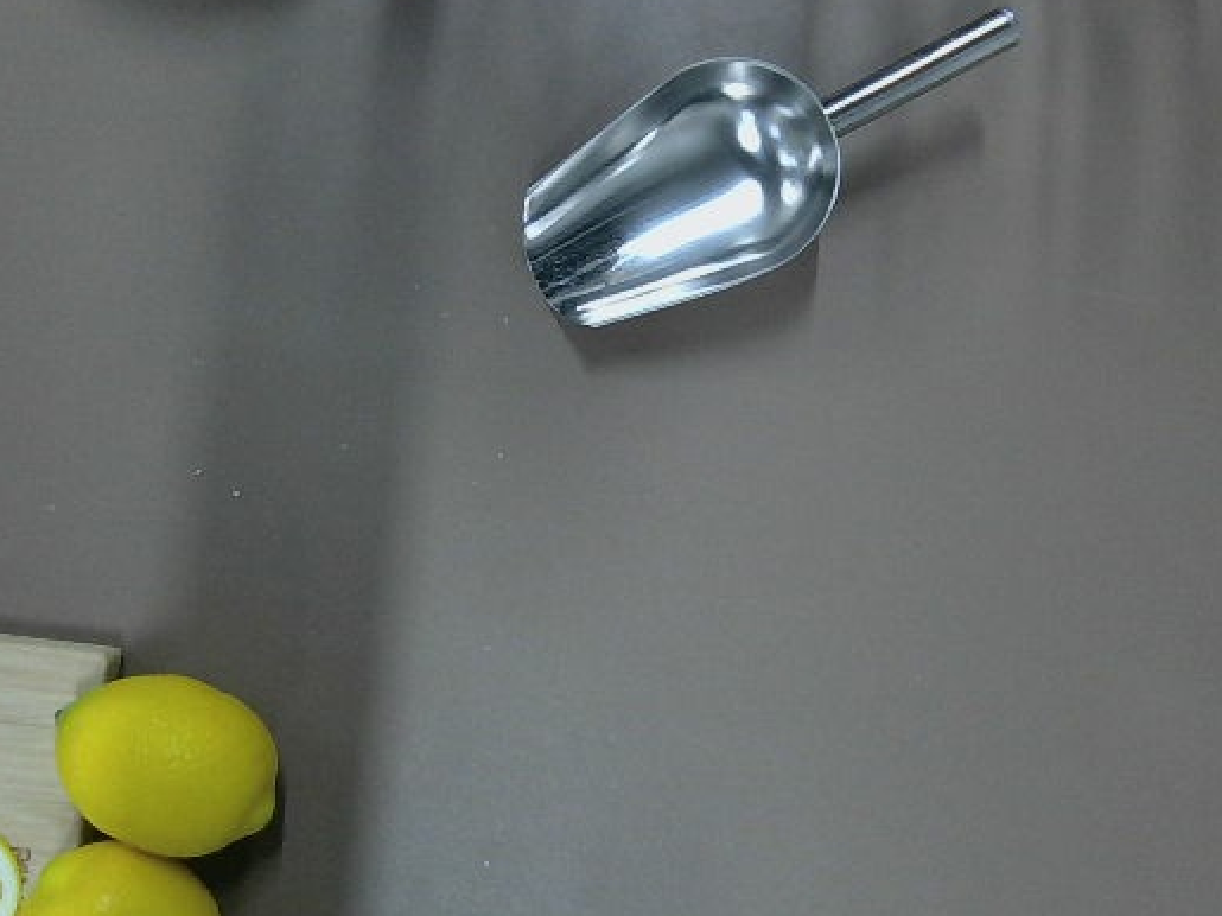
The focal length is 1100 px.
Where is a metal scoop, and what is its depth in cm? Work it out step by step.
Pixel: (705, 186)
Endpoints: (708, 61), (824, 216)
Size in pixels = √((824 − 708)² + (216 − 61)²) = 194 px
Actual size ≈ 8.6 cm
Depth = focal length × actual size ÷ size in pixels = 1100 × 8.6 ÷ 194 = 48.8 cm
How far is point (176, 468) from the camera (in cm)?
49.1
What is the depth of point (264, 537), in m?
0.491
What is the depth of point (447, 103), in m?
0.515
